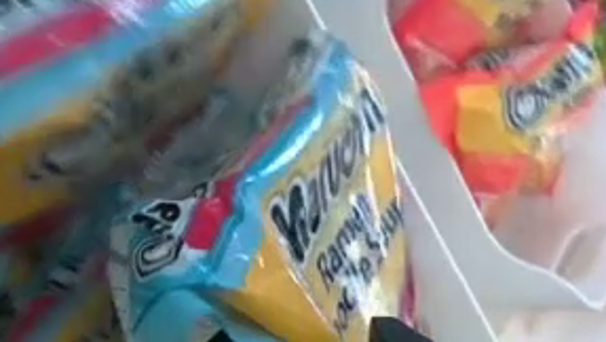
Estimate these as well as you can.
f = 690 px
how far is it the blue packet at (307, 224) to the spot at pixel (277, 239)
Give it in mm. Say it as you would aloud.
ten millimetres
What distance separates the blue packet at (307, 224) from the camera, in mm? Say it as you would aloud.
one hundred nine millimetres
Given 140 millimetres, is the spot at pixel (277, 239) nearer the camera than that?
yes
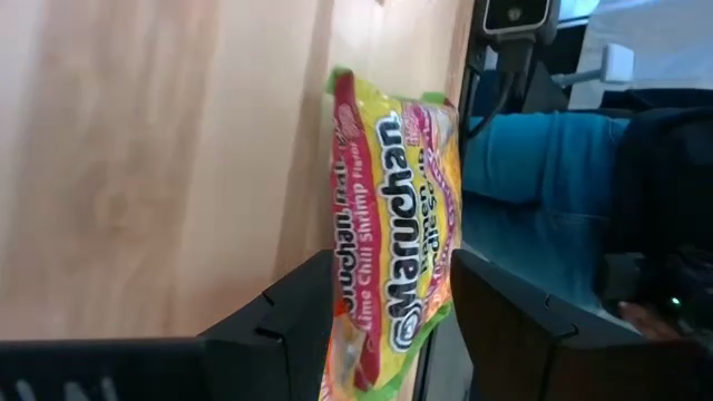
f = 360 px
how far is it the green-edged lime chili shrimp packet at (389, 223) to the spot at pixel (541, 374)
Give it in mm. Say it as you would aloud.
eighty-four millimetres
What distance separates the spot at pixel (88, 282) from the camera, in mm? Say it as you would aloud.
one hundred seven millimetres
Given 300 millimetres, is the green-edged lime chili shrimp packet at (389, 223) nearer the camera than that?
yes
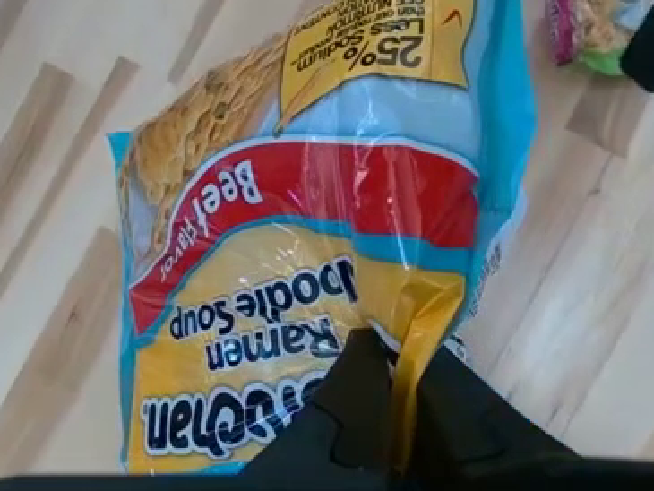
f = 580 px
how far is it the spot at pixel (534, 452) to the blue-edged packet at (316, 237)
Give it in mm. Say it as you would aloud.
sixty-six millimetres
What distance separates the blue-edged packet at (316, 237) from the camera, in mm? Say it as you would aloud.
one hundred eighteen millimetres
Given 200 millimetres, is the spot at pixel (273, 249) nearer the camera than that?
yes
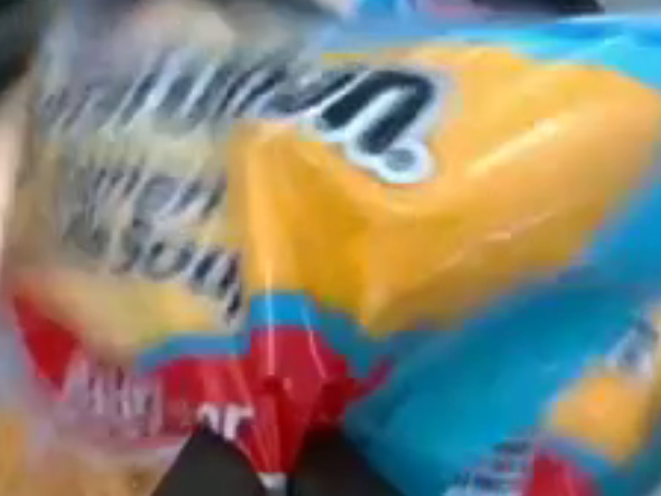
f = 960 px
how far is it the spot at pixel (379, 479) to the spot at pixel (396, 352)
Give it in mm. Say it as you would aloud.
twenty-one millimetres
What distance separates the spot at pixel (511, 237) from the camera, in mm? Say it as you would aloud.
one hundred eleven millimetres
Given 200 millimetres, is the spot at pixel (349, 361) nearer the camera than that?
yes
